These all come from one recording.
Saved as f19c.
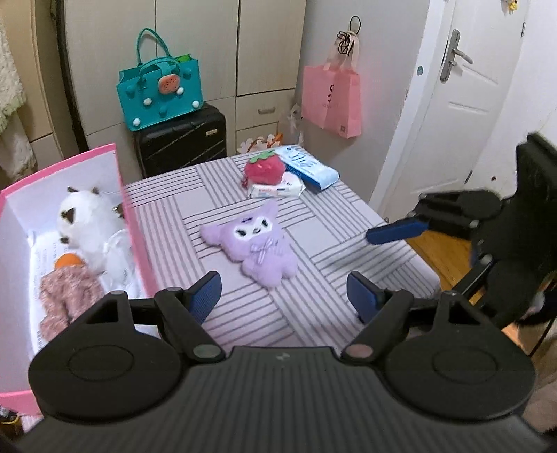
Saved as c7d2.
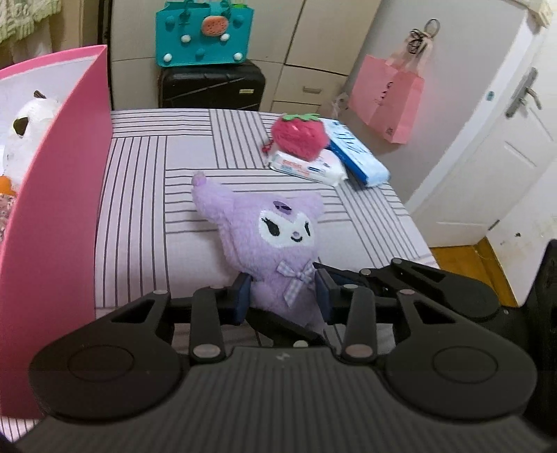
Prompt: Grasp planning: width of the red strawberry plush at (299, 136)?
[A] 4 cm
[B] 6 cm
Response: [B] 6 cm

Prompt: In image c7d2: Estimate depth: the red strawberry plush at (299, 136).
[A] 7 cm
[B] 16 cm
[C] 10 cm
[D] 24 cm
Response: [D] 24 cm

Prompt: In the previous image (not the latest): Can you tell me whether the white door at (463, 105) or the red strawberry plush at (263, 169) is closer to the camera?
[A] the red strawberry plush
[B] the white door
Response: [A] the red strawberry plush

